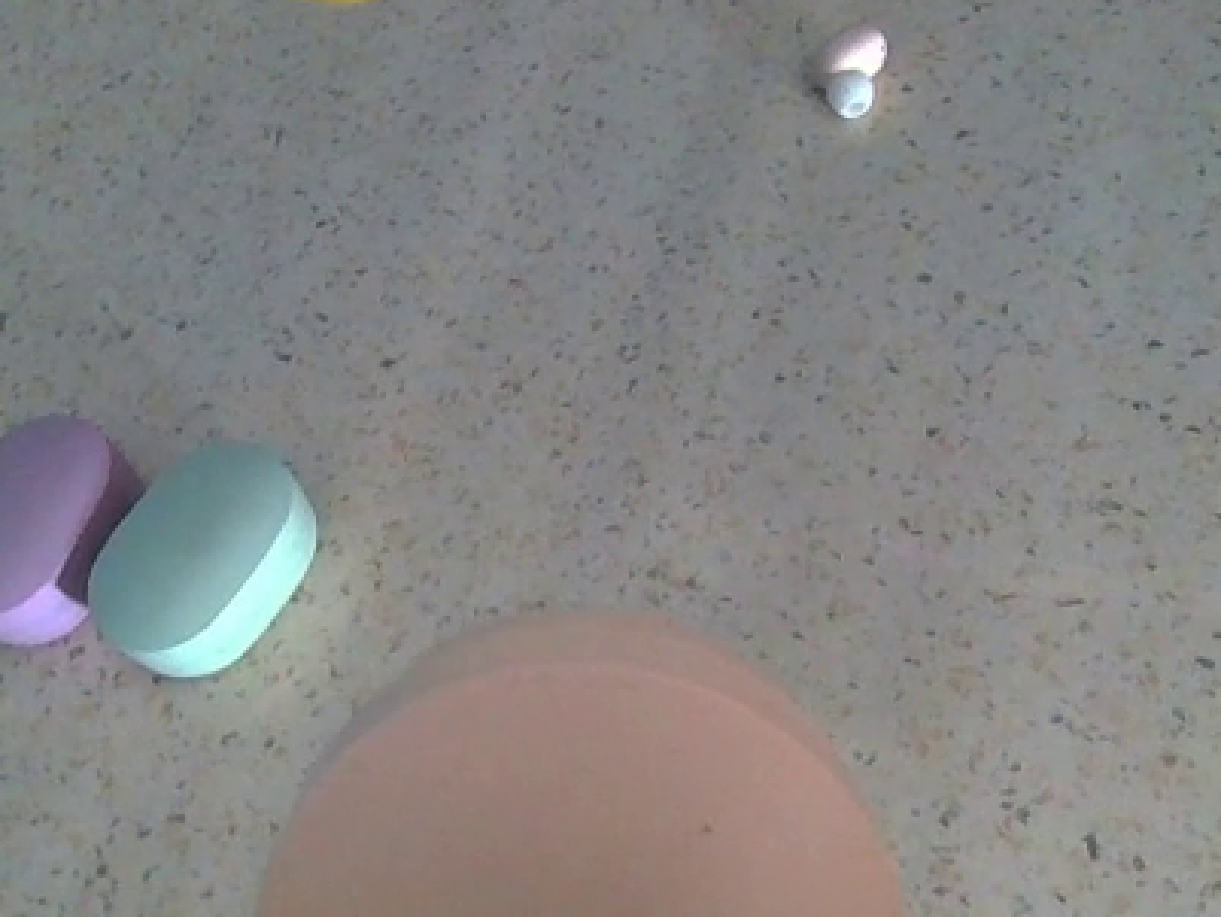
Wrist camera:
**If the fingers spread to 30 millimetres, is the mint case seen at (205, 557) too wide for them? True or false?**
True

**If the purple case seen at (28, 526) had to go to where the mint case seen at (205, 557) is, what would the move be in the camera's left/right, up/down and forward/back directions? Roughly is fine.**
Right: 47 millimetres; down: 8 millimetres; back: 13 millimetres

